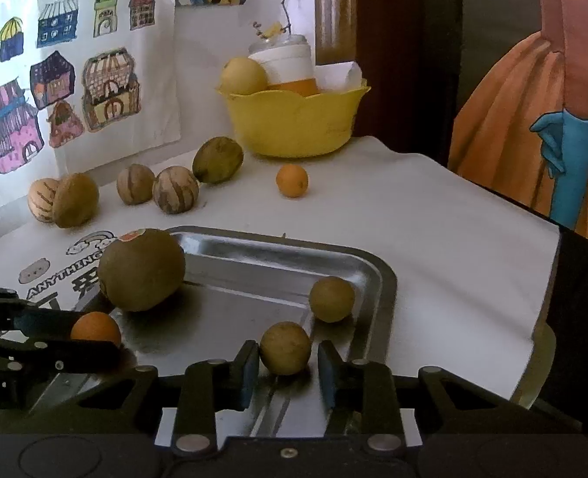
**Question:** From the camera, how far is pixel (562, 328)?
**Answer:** 52.7cm

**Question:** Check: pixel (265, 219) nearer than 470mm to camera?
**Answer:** yes

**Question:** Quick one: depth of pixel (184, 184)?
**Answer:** 30.8cm

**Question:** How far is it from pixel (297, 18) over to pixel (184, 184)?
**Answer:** 35.6cm

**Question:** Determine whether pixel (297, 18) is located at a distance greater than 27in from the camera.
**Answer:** no

